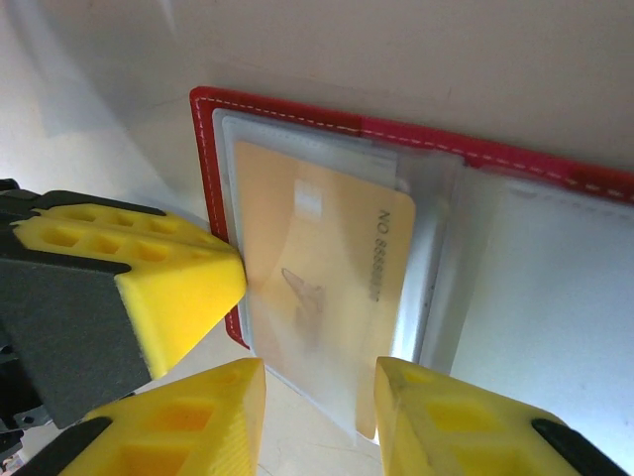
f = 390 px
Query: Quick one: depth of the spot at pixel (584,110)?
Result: 65 millimetres
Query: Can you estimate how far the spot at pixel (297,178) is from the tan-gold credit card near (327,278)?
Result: 28 millimetres
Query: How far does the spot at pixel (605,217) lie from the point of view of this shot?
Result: 66 millimetres
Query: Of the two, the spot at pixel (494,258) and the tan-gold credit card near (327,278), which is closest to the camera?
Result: the spot at pixel (494,258)
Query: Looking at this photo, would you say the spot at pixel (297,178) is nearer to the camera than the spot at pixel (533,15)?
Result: no
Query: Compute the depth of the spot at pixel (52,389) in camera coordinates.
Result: 104 millimetres
